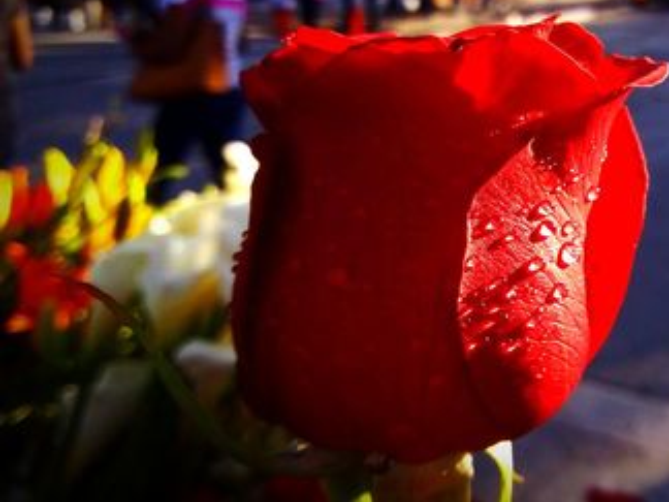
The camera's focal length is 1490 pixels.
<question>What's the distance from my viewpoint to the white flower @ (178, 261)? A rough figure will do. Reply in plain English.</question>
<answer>Roughly 0.30 meters.</answer>
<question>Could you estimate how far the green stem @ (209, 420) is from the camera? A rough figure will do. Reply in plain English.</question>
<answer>Its depth is about 0.25 meters.</answer>
